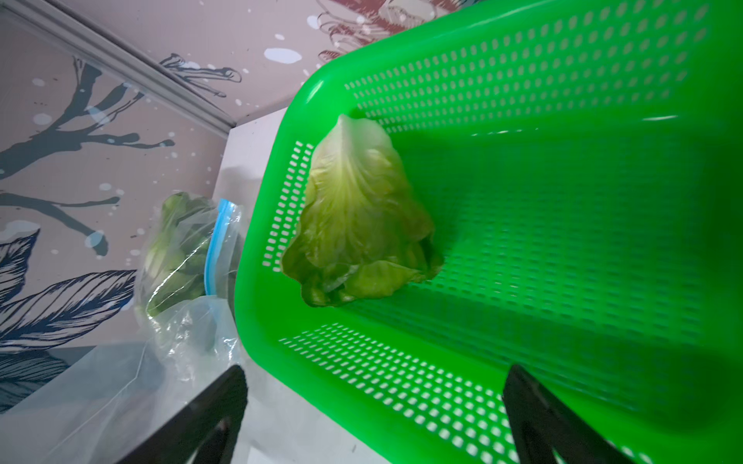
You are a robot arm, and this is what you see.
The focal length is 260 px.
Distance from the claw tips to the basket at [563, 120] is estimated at 24cm.
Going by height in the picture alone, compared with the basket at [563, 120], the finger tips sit lower.
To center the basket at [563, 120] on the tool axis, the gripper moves 15cm to the right and 7cm up.
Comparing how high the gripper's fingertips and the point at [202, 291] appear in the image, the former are lower.
